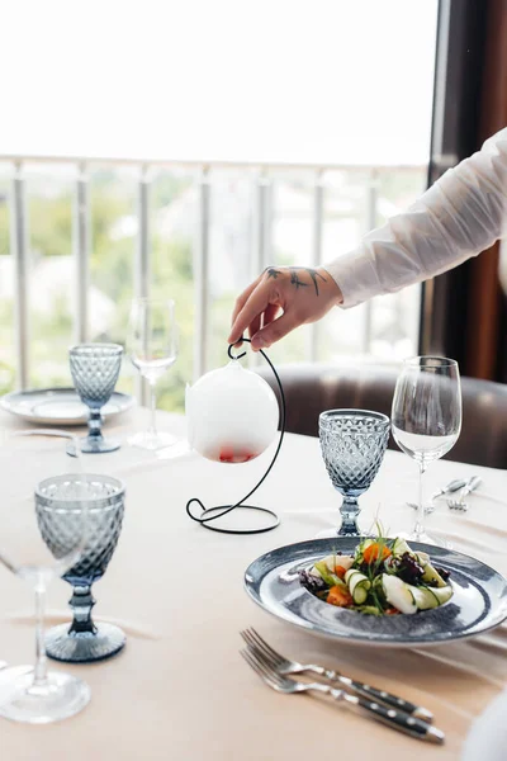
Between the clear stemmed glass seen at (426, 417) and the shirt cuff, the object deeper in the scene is the shirt cuff.
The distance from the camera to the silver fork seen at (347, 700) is 1.2 m.
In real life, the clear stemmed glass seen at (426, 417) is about 0.2 m long.
